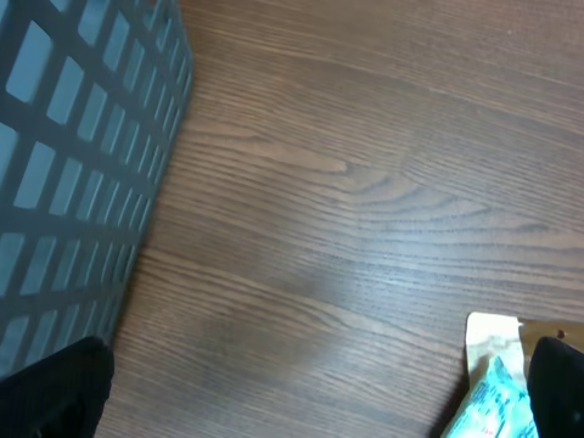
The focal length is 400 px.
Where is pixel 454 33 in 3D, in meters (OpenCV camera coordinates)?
(0.156, -0.178, 0.370)

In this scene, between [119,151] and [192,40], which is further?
[192,40]

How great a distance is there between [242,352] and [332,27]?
30.7 cm

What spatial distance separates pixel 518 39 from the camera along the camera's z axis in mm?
367

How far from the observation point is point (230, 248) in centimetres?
34.6

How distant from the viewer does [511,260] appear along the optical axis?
1.108 ft

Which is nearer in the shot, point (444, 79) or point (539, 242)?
point (539, 242)

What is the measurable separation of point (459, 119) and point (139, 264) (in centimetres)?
31.5

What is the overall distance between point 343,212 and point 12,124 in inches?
9.97

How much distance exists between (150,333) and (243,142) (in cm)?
18.3

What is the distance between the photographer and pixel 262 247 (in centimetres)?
34.6

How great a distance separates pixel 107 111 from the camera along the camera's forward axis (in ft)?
0.67

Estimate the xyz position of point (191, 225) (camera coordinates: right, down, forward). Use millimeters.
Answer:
(-87, 6, 350)

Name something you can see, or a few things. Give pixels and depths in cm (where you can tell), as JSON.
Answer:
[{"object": "mesh basket", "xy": [33, 170]}, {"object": "beige packet", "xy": [582, 336], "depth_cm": 32.3}]

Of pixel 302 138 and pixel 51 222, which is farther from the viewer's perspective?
pixel 302 138

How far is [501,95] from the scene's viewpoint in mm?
360

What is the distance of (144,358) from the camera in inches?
13.20

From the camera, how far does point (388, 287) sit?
1.108ft
